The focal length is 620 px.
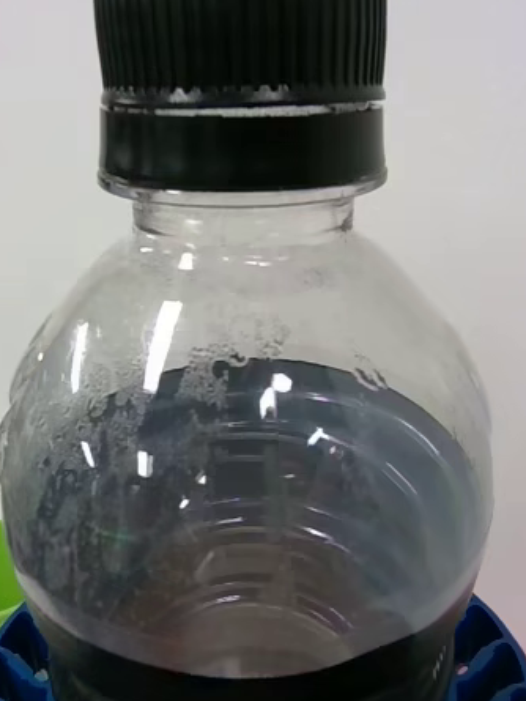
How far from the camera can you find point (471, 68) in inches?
10.14

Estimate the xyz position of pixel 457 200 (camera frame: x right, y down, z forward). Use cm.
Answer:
(8.3, -6.4, 27.0)

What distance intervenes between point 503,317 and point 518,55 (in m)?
0.10

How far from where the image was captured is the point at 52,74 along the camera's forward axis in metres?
0.42

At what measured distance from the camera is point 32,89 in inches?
17.07

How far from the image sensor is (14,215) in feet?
1.58

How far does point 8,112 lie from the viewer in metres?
0.45

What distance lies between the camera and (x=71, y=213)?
0.45 m

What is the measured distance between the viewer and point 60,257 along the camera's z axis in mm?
465

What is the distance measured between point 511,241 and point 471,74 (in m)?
0.07

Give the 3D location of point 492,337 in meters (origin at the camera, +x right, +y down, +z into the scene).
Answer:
(0.102, -0.005, 0.277)

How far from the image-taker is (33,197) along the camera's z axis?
463 millimetres

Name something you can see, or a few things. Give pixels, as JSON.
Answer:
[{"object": "bottle", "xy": [246, 495]}]
